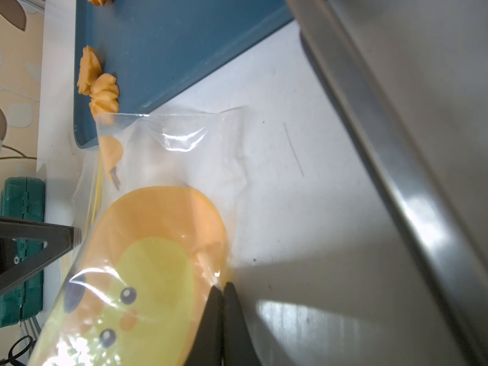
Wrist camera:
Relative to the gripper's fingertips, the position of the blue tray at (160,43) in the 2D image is higher.
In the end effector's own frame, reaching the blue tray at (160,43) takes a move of 1.6 inches to the left, 4.0 inches up and 3.9 inches forward.
